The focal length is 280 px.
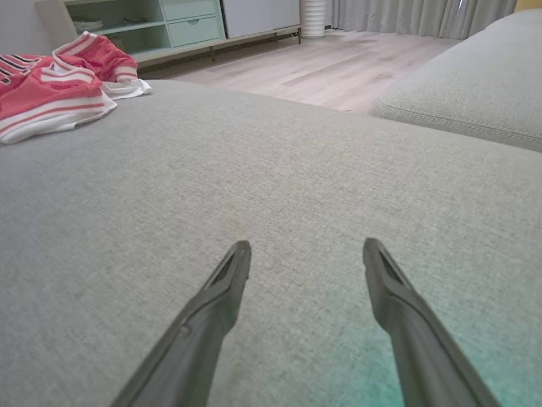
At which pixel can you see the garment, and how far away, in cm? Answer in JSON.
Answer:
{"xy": [36, 87], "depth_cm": 33.8}

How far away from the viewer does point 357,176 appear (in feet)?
0.62

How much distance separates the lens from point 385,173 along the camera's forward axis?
0.622 ft

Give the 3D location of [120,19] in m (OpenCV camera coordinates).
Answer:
(-0.967, -1.186, 1.955)

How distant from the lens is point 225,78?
6.599ft

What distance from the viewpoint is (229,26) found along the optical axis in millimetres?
2245

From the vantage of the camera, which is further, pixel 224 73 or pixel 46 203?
pixel 224 73

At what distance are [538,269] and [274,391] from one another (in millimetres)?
132

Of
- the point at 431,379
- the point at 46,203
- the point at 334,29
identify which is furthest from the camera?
the point at 334,29

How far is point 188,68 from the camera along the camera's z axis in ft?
7.58

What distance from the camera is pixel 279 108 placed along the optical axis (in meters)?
0.33

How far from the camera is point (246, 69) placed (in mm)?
2161

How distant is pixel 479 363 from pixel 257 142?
8.41 inches

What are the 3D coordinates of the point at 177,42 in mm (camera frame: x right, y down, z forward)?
(-628, -1092, 2031)

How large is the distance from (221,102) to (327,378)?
1.112ft

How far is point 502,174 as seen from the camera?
183 millimetres

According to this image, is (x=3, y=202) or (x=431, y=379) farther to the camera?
(x=3, y=202)

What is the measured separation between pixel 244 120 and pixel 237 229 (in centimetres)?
17.3
